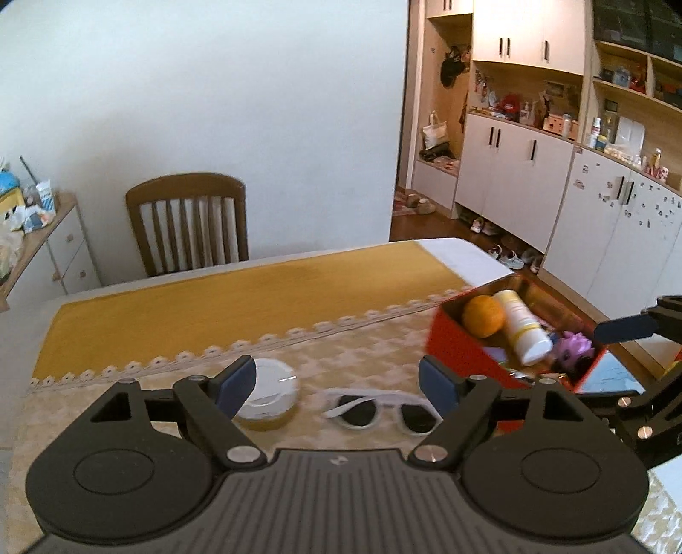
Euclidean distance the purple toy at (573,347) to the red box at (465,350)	15 centimeters
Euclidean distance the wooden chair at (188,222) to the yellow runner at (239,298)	75 centimeters
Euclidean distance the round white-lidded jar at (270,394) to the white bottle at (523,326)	30 centimeters
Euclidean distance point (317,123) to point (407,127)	208 centimeters
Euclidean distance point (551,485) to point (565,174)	216 centimeters
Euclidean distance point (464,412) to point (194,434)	7 centimeters
